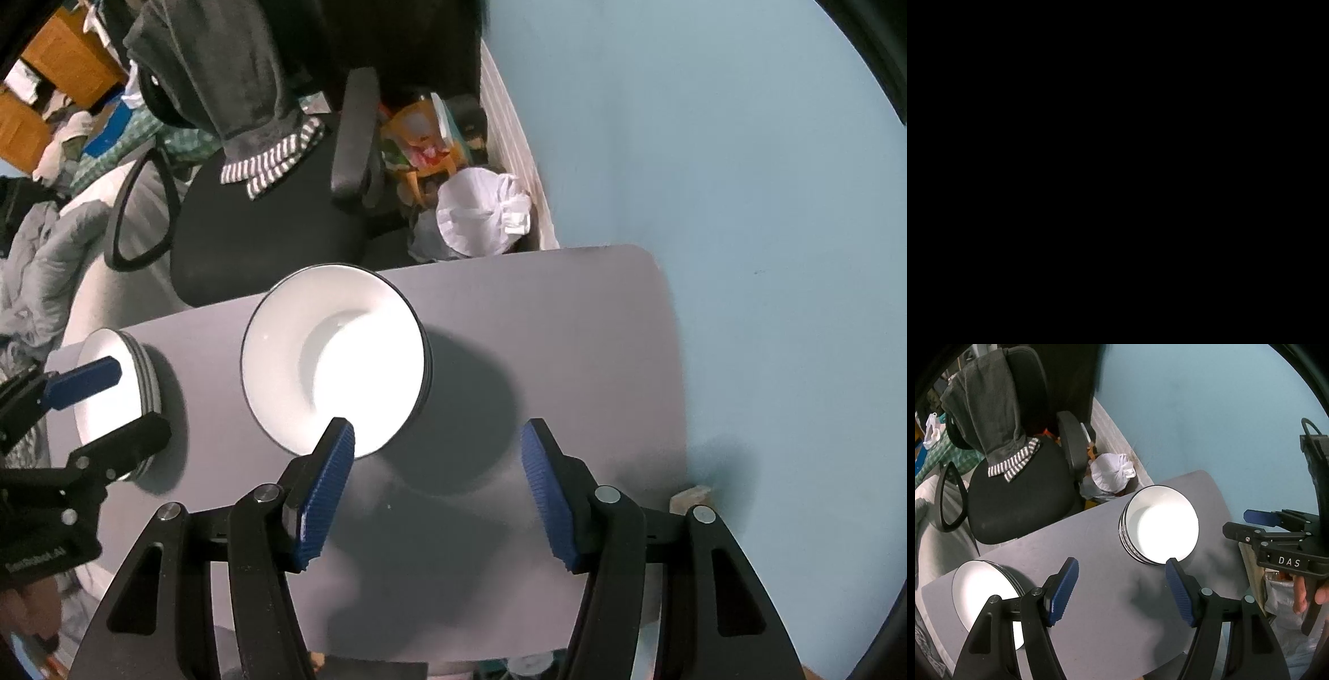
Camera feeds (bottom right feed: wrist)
In the real scene, the black office chair at (1018, 494) and the grey table at (1101, 602) are separated by 0.454 m, point to point.
Seen from the camera, the grey table at (1101, 602) lies at a depth of 0.247 m.
In the real scene, the white tied bag at (1111, 473) and the blue wall at (1212, 409) are separated by 0.495 m, point to point.
